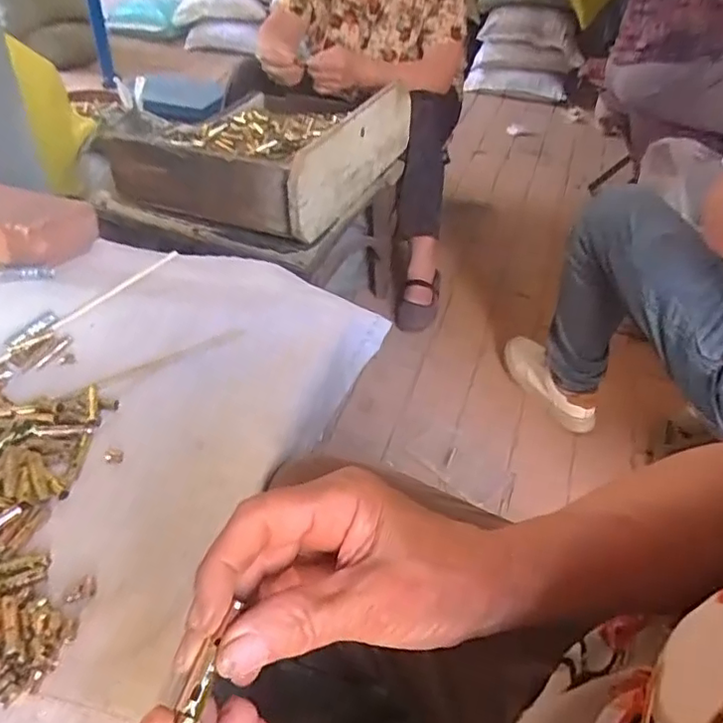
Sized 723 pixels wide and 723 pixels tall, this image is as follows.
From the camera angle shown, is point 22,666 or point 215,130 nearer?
point 22,666

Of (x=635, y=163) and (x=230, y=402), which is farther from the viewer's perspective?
(x=635, y=163)

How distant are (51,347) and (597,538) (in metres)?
0.481

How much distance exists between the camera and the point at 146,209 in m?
1.026

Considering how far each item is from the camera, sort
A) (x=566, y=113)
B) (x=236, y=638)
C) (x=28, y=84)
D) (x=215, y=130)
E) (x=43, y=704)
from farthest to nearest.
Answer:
(x=566, y=113), (x=28, y=84), (x=215, y=130), (x=43, y=704), (x=236, y=638)

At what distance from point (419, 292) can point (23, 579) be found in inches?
46.97

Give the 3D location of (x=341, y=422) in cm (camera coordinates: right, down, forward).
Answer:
(-4.0, 12.1, 118.7)

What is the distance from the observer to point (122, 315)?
54.8 cm

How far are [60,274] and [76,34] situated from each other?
6.869 feet

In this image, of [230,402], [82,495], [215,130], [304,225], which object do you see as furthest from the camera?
[215,130]

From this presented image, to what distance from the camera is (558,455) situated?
1.205 metres

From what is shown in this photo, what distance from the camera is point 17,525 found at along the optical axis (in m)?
0.402

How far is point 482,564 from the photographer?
0.824 feet

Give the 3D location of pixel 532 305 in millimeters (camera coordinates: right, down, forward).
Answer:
(456, -149, 1594)

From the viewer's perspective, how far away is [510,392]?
1.380 meters

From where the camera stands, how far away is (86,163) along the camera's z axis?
142.3 centimetres

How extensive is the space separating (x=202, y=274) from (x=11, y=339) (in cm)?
18.3

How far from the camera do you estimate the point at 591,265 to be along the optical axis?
100.6 cm

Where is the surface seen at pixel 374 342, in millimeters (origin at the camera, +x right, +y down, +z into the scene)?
(13, -19, 590)

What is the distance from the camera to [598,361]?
115.7 cm

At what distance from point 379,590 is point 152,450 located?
284 mm

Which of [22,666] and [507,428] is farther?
[507,428]

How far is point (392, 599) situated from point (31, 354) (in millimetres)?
450
